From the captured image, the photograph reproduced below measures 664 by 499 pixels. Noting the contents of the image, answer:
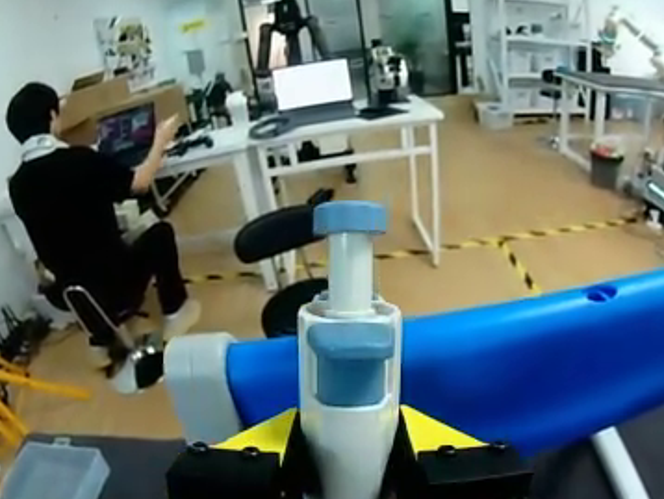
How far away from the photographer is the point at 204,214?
2.829 m

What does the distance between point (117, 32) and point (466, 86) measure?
4565 millimetres

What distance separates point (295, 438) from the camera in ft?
0.305

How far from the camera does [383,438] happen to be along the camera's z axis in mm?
87

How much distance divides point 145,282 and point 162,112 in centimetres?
194.5

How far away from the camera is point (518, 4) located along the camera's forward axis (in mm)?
3362

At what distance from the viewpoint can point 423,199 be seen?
101.14 inches

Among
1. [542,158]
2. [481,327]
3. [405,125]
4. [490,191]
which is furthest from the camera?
[542,158]

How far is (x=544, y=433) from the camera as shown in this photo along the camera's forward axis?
12.7cm

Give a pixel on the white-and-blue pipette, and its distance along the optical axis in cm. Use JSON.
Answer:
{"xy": [347, 357], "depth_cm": 8.1}

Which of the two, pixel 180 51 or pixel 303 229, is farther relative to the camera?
pixel 180 51

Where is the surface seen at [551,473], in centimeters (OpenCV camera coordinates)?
(20.6, 21.0, 28.4)

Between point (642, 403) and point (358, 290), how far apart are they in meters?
0.148

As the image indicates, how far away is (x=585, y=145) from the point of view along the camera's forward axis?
10.032 feet

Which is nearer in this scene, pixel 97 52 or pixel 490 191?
pixel 490 191

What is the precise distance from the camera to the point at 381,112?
5.317ft

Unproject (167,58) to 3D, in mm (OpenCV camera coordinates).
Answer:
(-2264, -2637, 4631)

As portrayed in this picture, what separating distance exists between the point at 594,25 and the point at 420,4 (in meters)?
2.365
